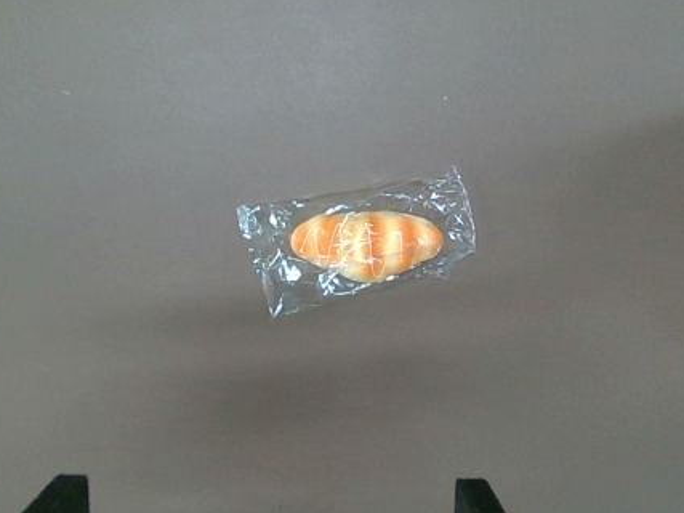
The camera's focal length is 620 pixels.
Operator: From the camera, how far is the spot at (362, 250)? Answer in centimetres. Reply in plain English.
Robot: The spot at (362, 250) sits 50.3 cm from the camera.
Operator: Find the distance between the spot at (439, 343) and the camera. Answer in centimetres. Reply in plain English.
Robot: In camera coordinates, the spot at (439, 343) has a depth of 55.8 cm.
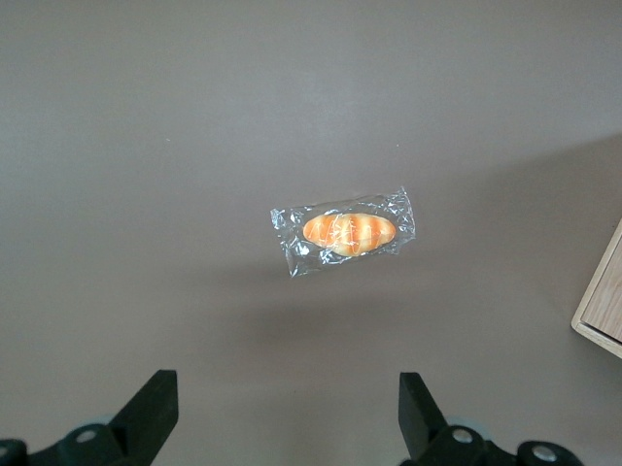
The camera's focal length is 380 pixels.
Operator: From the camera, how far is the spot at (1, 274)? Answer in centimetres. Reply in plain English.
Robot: The spot at (1, 274) sits 53.5 cm from the camera.
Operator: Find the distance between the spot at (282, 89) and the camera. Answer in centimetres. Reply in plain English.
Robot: In camera coordinates, the spot at (282, 89) has a depth of 50.5 cm.
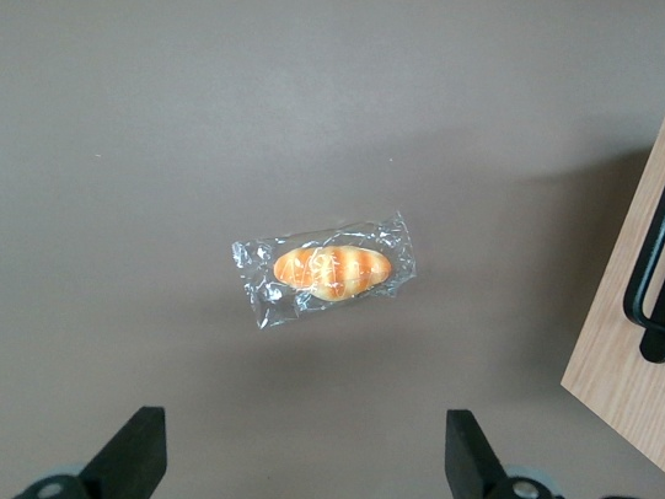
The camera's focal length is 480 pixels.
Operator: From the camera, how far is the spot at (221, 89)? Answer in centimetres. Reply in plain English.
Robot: The spot at (221, 89) sits 50.5 cm from the camera.
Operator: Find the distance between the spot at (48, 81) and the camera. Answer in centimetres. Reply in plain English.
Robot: In camera coordinates, the spot at (48, 81) has a depth of 49.2 cm.
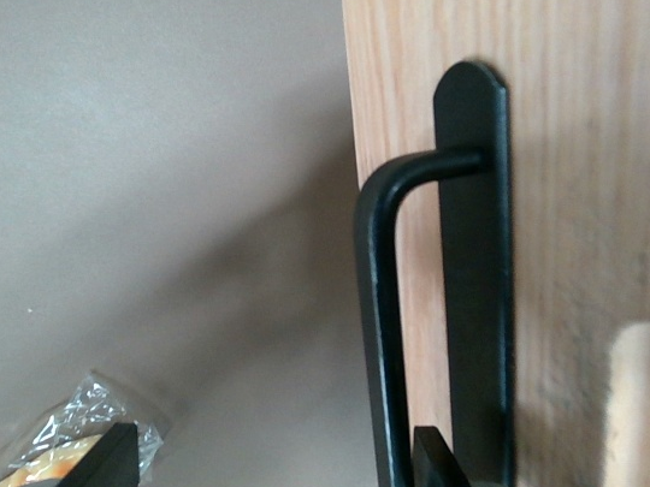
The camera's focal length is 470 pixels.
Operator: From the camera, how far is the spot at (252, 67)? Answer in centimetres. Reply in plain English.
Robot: The spot at (252, 67) sits 32.0 cm from the camera.
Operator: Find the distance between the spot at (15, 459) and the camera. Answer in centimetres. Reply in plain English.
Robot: In camera coordinates, the spot at (15, 459) has a depth of 31.4 cm.
